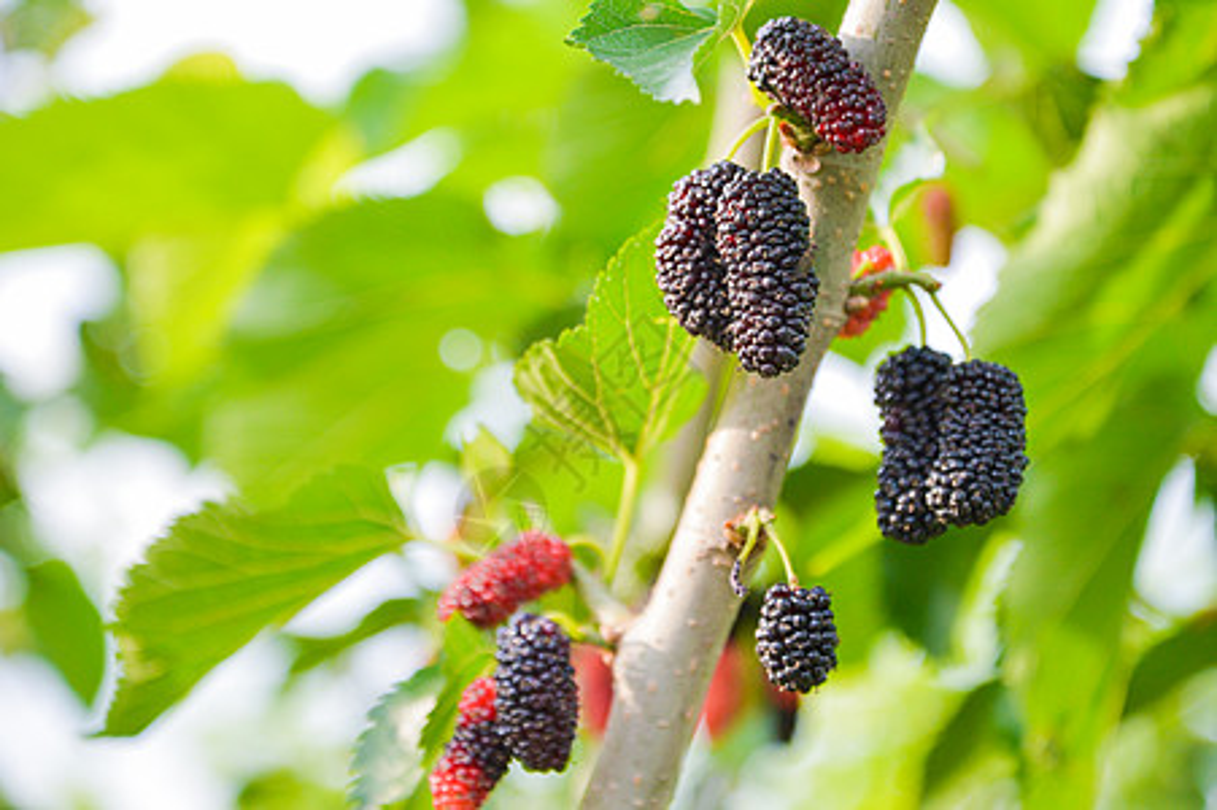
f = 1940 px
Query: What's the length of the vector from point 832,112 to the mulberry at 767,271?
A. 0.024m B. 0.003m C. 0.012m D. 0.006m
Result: A
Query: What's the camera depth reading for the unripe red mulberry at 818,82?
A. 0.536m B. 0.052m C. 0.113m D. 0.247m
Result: D
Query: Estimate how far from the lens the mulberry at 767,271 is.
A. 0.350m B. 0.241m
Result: B
